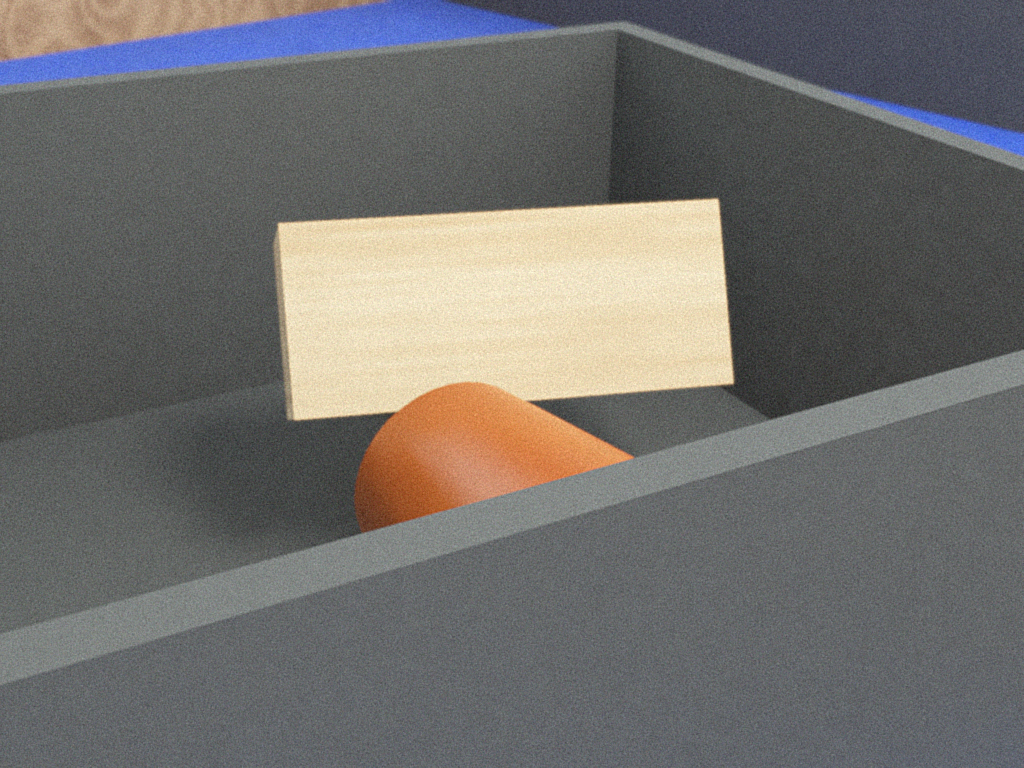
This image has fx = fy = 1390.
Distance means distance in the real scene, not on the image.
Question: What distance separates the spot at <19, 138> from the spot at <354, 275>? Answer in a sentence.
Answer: Measured in 3D, the distance from the spot at <19, 138> to the spot at <354, 275> is 137 millimetres.

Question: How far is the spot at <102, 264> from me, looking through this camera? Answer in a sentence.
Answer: In camera coordinates, the spot at <102, 264> has a depth of 461 millimetres.

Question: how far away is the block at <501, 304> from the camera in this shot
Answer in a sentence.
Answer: From where the picture was taken, the block at <501, 304> is about 375 millimetres away.

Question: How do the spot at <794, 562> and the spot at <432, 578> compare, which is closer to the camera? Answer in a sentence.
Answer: Of the spot at <794, 562> and the spot at <432, 578>, the camera is closer to the spot at <432, 578>.

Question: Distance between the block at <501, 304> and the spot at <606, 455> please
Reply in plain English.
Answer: Straight-line distance, the block at <501, 304> to the spot at <606, 455>: 74 millimetres.

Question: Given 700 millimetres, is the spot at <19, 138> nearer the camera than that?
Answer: Yes

